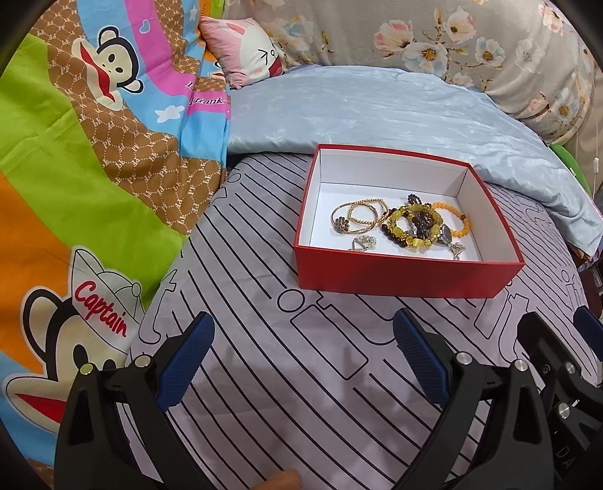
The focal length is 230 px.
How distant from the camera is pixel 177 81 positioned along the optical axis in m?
0.400

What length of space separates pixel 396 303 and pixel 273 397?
14.3cm

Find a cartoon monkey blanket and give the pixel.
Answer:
(75, 150)

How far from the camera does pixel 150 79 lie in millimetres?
327

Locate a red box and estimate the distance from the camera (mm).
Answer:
[407,277], 183 mm

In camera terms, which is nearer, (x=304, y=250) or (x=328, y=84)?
(x=304, y=250)

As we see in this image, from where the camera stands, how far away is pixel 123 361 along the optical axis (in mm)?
175

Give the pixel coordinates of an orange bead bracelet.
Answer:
[457,222]

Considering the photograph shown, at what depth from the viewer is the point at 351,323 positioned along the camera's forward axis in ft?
0.658

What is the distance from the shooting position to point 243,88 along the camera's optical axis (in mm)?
666

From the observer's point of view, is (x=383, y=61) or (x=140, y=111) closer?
(x=140, y=111)

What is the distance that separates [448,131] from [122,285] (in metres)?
0.636

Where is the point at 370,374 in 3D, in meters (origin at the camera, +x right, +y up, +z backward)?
(0.058, -0.109, -0.169)

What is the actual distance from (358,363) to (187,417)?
163mm

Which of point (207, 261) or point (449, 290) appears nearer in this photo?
point (449, 290)

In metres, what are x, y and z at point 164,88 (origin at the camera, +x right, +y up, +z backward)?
(-0.312, 0.355, -0.369)

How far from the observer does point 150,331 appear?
19.7 cm

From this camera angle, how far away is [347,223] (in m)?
0.263

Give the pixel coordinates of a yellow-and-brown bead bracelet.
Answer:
(410, 230)

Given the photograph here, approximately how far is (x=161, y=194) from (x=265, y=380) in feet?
1.081

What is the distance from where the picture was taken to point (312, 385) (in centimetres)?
16.8
